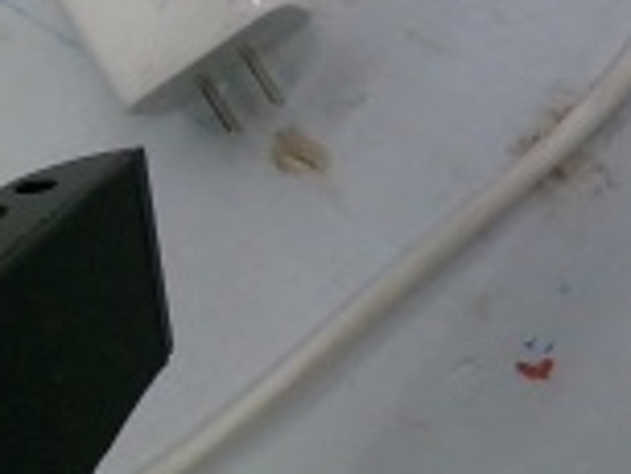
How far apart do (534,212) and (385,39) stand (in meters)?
0.056

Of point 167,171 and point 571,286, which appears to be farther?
point 167,171

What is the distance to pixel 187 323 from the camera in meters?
0.244

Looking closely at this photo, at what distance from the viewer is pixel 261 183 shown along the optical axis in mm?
234

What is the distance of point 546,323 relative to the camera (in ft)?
0.711

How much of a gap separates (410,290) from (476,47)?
63 millimetres

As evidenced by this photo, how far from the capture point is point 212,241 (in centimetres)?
24.0

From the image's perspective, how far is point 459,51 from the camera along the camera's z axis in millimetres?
215

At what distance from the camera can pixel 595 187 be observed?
0.209 metres

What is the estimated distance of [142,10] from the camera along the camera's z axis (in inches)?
8.20

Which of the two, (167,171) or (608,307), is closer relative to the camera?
(608,307)

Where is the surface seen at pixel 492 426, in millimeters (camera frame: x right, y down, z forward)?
(45, 48, 224)

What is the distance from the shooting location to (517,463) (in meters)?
0.223

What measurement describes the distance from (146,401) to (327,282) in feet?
0.189

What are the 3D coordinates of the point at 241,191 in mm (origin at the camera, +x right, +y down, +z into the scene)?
(-17, -12, 236)

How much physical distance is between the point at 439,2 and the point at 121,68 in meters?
0.075

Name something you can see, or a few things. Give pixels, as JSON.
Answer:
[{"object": "cable", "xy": [604, 96]}]
